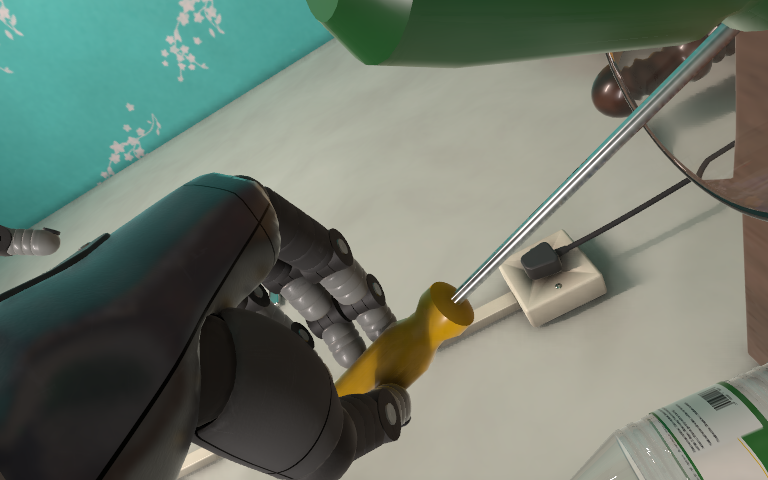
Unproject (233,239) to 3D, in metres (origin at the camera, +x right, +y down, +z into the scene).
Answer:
(-0.035, 0.000, 0.113)

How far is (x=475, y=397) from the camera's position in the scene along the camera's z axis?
1.722ft

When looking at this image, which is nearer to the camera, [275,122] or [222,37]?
[275,122]

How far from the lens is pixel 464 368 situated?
0.556 metres

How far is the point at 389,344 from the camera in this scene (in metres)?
0.178

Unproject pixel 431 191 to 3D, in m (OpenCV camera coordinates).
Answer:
(0.081, -0.082, 0.826)

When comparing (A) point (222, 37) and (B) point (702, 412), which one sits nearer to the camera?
(B) point (702, 412)

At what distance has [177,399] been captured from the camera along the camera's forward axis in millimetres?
79

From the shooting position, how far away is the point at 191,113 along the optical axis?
1843 millimetres

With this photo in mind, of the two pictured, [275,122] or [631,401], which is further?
[275,122]

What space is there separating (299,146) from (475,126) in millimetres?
508

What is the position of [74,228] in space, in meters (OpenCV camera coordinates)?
(-1.069, -0.040, 1.679)

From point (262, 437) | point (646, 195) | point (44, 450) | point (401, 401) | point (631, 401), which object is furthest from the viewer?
point (646, 195)

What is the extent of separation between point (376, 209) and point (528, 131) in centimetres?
29.0

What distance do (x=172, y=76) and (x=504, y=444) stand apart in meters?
1.743

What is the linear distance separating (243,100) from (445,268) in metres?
1.366

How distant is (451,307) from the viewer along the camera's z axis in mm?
164

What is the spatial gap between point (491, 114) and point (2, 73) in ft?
5.594

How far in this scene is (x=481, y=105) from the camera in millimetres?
944

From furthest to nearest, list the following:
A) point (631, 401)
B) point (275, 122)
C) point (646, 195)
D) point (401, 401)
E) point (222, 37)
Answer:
1. point (222, 37)
2. point (275, 122)
3. point (646, 195)
4. point (631, 401)
5. point (401, 401)

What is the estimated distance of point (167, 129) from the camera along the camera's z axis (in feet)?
6.106

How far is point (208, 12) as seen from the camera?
5.440ft

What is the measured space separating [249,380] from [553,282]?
49.2 cm
